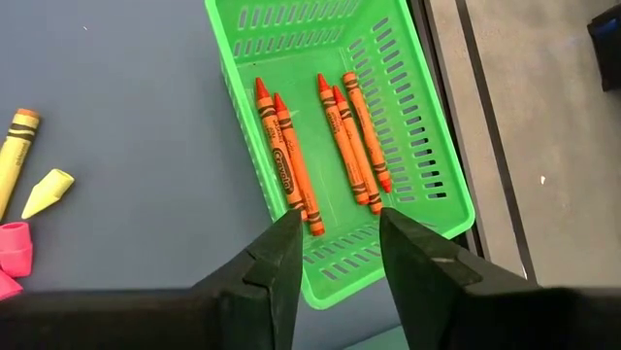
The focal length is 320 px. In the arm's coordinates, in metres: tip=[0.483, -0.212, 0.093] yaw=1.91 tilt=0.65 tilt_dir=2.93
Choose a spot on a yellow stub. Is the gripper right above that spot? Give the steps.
Yellow stub: at (48, 191)
Where the gripper would land: (270, 230)
Gap right in the image ≈ -0.111 m
Gap up in the image ≈ 0.017 m
Image right, in the arm's axes = (cos(yaw), sin(yaw)) = (cos(1.91), sin(1.91)) = (-0.333, 0.943)
Image up, in the arm's axes = (-sin(yaw), cos(yaw)) = (-0.943, -0.333)
Move = gap right · image right + gap up · image up = -0.111 · (-0.333, 0.943) + 0.017 · (-0.943, -0.333) = (0.021, -0.110) m
New position = tip + move = (0.483, -0.212) + (0.021, -0.110) = (0.504, -0.322) m
Distance to move = √(0.021² + (-0.110)²) = 0.112 m
Lined up (within 0.02 m)? 0.112 ≥ 0.02, so no
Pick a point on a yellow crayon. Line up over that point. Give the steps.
Yellow crayon: at (15, 146)
Where the gripper would land: (270, 230)
Gap right in the image ≈ -0.125 m
Gap up in the image ≈ 0.037 m
Image right, in the arm's axes = (cos(yaw), sin(yaw)) = (cos(1.91), sin(1.91)) = (-0.333, 0.943)
Image up, in the arm's axes = (-sin(yaw), cos(yaw)) = (-0.943, -0.333)
Move = gap right · image right + gap up · image up = -0.125 · (-0.333, 0.943) + 0.037 · (-0.943, -0.333) = (0.007, -0.130) m
New position = tip + move = (0.483, -0.212) + (0.007, -0.130) = (0.490, -0.342) m
Distance to move = √(0.007² + (-0.130)²) = 0.130 m
Lined up to begin with (within 0.02 m)? 0.130 ≥ 0.02, so no
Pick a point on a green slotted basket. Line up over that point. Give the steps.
Green slotted basket: at (417, 146)
Where the gripper would land: (270, 230)
Gap right in the image ≈ 0.082 m
Gap up in the image ≈ 0.053 m
Image right, in the arm's axes = (cos(yaw), sin(yaw)) = (cos(1.91), sin(1.91)) = (-0.333, 0.943)
Image up, in the arm's axes = (-sin(yaw), cos(yaw)) = (-0.943, -0.333)
Move = gap right · image right + gap up · image up = 0.082 · (-0.333, 0.943) + 0.053 · (-0.943, -0.333) = (-0.077, 0.060) m
New position = tip + move = (0.483, -0.212) + (-0.077, 0.060) = (0.406, -0.152) m
Distance to move = √((-0.077)² + 0.060²) = 0.098 m
Lined up to begin with (within 0.02 m)? 0.098 ≥ 0.02, so no
